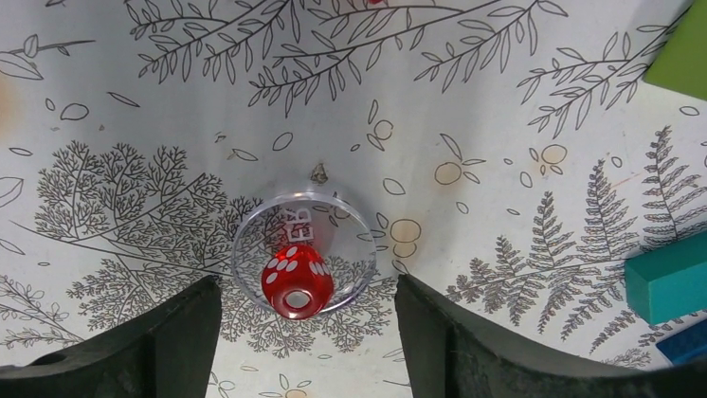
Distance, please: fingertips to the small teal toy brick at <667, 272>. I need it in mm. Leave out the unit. 127
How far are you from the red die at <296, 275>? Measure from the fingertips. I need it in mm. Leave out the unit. 26
